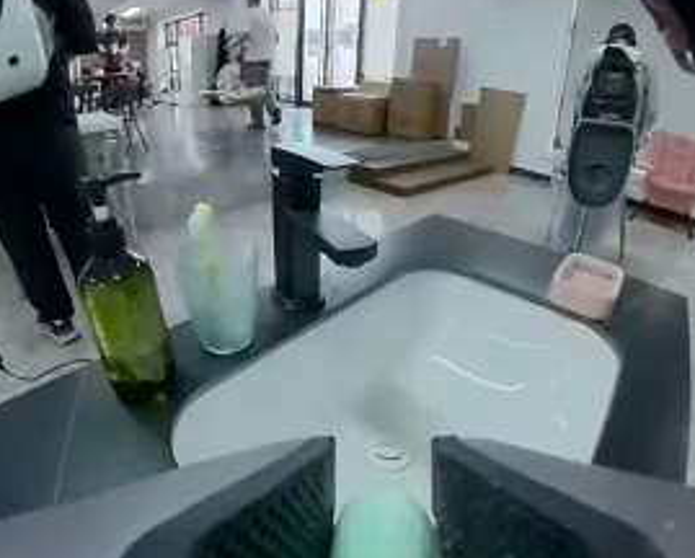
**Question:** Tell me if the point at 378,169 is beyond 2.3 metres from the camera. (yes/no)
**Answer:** yes

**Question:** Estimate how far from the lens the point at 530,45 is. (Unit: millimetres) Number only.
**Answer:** 3740

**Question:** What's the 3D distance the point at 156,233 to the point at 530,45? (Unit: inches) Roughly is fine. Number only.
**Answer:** 170

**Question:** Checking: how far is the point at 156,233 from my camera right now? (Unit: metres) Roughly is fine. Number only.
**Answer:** 2.47

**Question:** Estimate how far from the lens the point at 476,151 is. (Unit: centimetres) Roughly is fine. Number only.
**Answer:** 460

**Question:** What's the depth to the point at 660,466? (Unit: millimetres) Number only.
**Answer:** 259

